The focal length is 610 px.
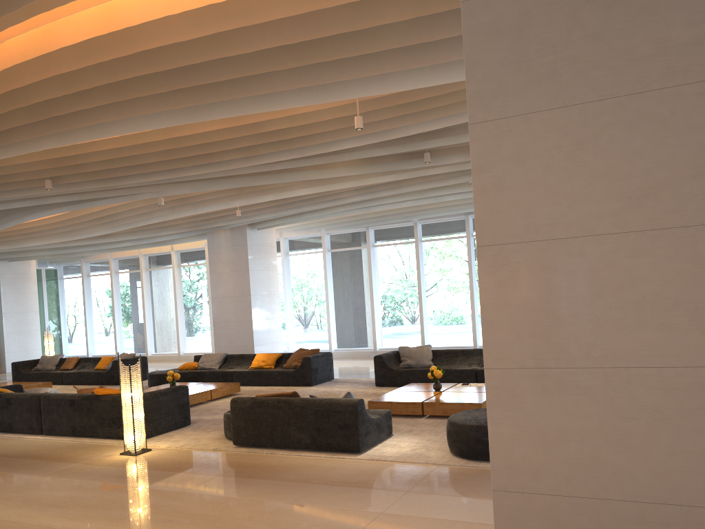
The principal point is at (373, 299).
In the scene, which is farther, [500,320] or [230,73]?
[230,73]

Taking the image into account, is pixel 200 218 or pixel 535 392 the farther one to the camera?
pixel 200 218

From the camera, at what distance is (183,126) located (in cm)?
770

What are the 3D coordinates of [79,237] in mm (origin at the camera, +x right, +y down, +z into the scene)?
(-7105, -1492, 14748)

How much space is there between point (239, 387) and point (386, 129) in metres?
6.09

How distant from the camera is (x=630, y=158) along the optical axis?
280 cm

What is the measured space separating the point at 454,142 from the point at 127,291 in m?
15.9

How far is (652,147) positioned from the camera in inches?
109

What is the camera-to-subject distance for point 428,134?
7731 millimetres

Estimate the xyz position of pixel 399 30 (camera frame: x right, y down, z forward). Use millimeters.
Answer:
(212, -2188, 4965)

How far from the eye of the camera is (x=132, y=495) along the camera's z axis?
5.53 meters

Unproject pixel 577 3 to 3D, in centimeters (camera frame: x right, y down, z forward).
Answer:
(96, -139, 287)

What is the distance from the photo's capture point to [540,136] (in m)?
2.97

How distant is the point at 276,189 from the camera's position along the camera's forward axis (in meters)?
10.8

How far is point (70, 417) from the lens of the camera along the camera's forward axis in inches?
325

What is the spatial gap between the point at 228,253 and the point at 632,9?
13403 mm

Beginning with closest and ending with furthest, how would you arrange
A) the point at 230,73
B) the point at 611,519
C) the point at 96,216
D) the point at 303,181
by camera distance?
the point at 611,519 < the point at 230,73 < the point at 303,181 < the point at 96,216

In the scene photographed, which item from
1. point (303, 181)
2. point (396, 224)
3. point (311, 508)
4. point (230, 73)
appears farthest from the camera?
point (396, 224)

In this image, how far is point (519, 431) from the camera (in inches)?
120

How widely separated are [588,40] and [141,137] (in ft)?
21.4

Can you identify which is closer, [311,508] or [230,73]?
[311,508]

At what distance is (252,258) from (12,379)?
7783mm

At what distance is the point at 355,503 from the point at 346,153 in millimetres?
4872
